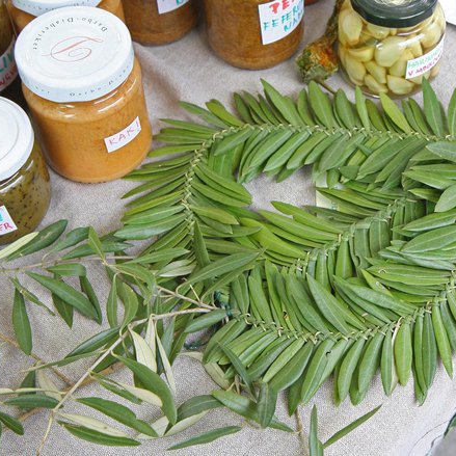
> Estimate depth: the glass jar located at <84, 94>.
about 740 mm
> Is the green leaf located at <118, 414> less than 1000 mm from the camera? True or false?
true
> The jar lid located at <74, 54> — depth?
about 749 mm
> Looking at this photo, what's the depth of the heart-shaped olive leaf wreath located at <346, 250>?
about 753 mm
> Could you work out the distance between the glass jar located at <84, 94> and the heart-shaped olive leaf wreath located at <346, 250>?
about 185 mm
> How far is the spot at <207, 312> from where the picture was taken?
about 731 mm
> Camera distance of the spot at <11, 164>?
about 726 mm
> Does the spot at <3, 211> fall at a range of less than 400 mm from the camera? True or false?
false
